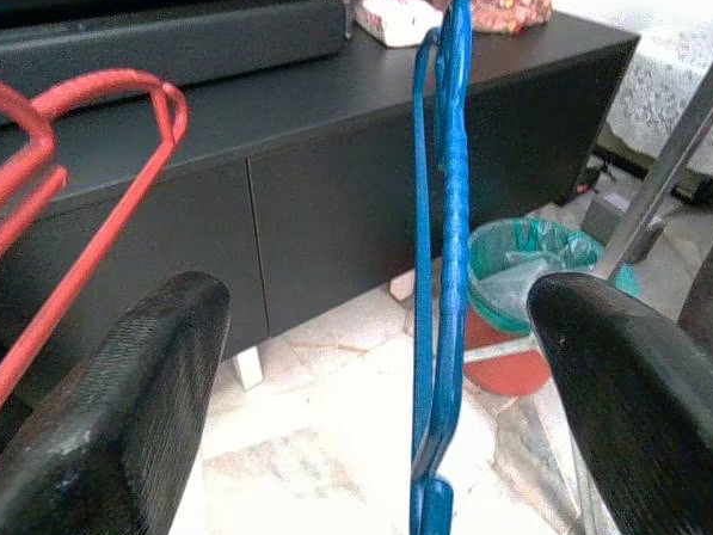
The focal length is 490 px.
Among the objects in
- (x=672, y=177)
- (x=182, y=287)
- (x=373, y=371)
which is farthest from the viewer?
(x=373, y=371)

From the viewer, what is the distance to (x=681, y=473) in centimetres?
6.1

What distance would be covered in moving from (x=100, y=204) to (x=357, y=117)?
30.7cm

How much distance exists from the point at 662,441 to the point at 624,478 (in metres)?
0.012

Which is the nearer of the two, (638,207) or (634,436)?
(634,436)

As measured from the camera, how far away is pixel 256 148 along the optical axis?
54.0cm

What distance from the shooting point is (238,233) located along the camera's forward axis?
0.595 metres

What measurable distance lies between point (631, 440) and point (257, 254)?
0.590 meters

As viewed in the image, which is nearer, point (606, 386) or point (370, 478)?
point (606, 386)

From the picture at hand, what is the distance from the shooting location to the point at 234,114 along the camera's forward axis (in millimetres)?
581

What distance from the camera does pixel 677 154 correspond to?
17.85 inches

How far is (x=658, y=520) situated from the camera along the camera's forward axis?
0.214 feet

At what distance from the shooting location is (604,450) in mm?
77

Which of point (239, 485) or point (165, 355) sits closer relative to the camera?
point (165, 355)

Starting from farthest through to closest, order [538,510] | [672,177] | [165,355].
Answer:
[538,510] > [672,177] > [165,355]

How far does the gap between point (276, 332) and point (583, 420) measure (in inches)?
26.81

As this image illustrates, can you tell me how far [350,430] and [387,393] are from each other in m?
0.104

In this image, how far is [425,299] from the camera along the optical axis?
0.675ft

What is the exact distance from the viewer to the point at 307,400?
0.923 metres

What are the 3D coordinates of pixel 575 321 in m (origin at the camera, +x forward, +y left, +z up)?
(0.088, -0.039, -0.010)

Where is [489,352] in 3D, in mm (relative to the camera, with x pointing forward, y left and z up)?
(766, -207, -133)

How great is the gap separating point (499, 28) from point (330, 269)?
52.2 cm

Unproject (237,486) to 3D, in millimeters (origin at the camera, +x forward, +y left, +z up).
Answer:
(803, 197, -362)
